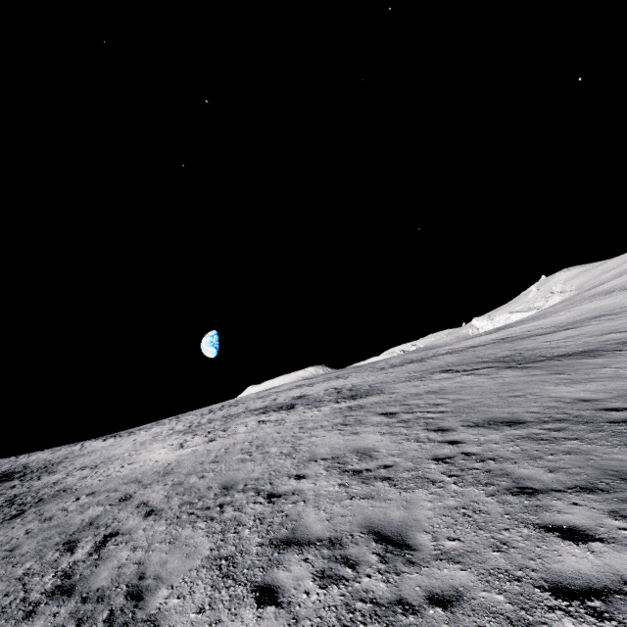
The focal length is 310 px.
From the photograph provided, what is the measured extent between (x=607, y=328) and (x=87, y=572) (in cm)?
3125

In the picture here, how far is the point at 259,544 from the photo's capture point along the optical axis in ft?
18.4

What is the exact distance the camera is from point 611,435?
6598 millimetres

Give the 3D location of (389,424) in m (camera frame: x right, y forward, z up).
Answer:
(2.75, 11.36, -4.03)

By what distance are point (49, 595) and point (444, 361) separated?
27.9 metres

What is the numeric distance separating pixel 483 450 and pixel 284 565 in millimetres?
5085

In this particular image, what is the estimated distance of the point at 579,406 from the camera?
8836 millimetres

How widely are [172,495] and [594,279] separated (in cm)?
10374

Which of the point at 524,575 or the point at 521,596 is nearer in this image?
the point at 521,596

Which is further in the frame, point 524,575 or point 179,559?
point 179,559

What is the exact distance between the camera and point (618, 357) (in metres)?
13.9

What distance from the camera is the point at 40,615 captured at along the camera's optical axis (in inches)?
199

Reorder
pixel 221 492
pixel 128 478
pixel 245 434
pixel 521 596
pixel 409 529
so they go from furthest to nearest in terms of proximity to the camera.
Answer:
pixel 245 434 > pixel 128 478 > pixel 221 492 > pixel 409 529 > pixel 521 596

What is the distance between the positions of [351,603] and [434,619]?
0.99 meters

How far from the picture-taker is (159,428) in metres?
44.6

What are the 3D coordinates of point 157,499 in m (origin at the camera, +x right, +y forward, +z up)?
(-4.84, 9.70, -5.75)

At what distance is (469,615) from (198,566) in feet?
14.3

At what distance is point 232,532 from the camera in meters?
6.29

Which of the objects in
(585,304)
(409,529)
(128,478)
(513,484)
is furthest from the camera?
(585,304)

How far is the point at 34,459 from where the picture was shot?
42062 mm

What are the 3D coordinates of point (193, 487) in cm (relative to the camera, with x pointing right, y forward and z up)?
(-381, 995, -552)

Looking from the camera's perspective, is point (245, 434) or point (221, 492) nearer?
point (221, 492)

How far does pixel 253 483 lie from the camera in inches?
350
